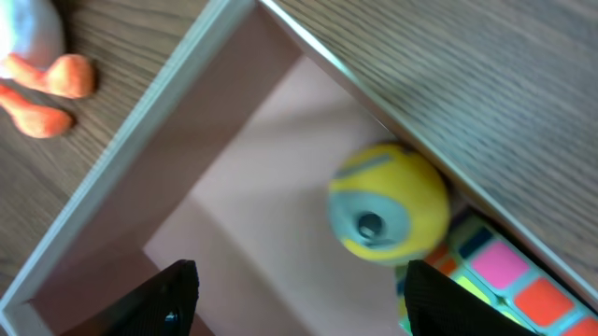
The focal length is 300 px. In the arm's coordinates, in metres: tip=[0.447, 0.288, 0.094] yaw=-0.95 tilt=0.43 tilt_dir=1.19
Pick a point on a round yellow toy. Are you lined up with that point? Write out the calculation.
Round yellow toy: at (389, 215)
Going straight down, the gripper lands at: (334, 212)
Offset right in the picture ≈ 0.030 m
Offset up in the picture ≈ 0.013 m
Picture right, in the arm's axes = (cos(yaw), sin(yaw)) = (cos(-0.95), sin(-0.95)) = (0.582, -0.813)
Picture up, in the arm's axes = (-sin(yaw), cos(yaw)) = (0.813, 0.582)
Move = offset right × picture right + offset up × picture up = 0.030 × (0.582, -0.813) + 0.013 × (0.813, 0.582) = (0.028, -0.017) m
Goal = tip + move = (0.447, 0.288) + (0.028, -0.017) = (0.475, 0.271) m
Length of the move = √(0.028² + (-0.017)²) = 0.033 m
Lined up (within 0.02 m)? 0.033 ≥ 0.02, so no
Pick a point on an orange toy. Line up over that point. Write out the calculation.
Orange toy: at (42, 121)
Going straight down, the gripper lands at: (334, 212)
Offset right in the picture ≈ -0.211 m
Offset up in the picture ≈ 0.057 m
Picture right, in the arm's axes = (cos(yaw), sin(yaw)) = (cos(-0.95), sin(-0.95)) = (0.582, -0.813)
Picture up, in the arm's axes = (-sin(yaw), cos(yaw)) = (0.813, 0.582)
Move = offset right × picture right + offset up × picture up = -0.211 × (0.582, -0.813) + 0.057 × (0.813, 0.582) = (-0.076, 0.205) m
Goal = tip + move = (0.447, 0.288) + (-0.076, 0.205) = (0.371, 0.493) m
Length of the move = √((-0.076)² + 0.205²) = 0.219 m
Already lined up (within 0.02 m)? 0.219 ≥ 0.02, so no
